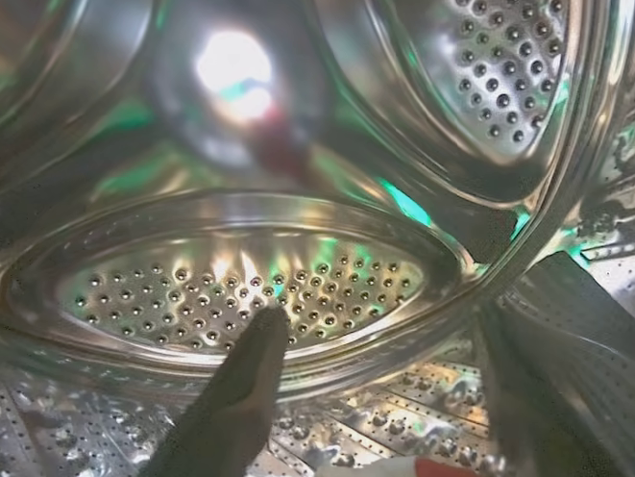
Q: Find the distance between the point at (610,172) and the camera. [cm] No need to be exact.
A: 26 cm.
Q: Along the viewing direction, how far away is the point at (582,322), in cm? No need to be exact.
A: 26 cm.
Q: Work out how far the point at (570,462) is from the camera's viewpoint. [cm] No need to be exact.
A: 6 cm.
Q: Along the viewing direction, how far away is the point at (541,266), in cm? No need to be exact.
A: 31 cm.
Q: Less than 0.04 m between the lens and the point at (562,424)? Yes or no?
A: No.
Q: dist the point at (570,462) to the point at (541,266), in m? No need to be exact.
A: 0.27 m.
